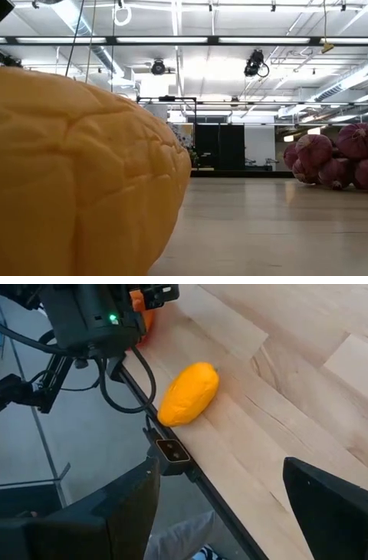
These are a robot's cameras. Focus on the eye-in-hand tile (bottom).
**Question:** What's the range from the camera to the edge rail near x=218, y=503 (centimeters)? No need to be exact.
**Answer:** ~33 centimeters.

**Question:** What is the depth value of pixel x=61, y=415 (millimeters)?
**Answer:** ~2551 millimeters.

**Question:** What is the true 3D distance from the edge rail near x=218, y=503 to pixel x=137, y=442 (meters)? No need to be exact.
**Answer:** ~1.46 meters.

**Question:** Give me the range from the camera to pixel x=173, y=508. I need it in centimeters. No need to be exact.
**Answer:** ~143 centimeters.

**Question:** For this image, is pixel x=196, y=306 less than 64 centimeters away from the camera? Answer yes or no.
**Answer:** Yes.

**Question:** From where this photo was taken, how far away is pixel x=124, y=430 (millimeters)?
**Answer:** ~1856 millimeters.

